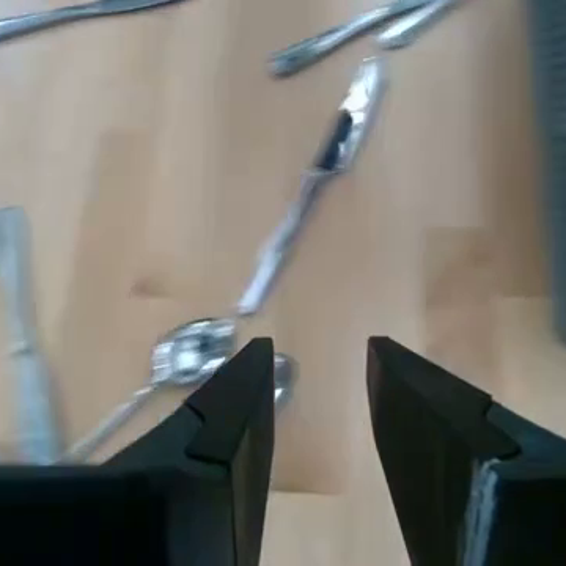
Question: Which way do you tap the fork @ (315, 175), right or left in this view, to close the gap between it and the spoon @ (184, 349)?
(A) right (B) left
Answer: B

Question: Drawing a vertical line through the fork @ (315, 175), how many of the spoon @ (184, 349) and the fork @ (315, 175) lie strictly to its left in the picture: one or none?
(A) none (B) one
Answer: B

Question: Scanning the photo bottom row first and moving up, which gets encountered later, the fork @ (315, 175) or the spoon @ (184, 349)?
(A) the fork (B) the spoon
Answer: A

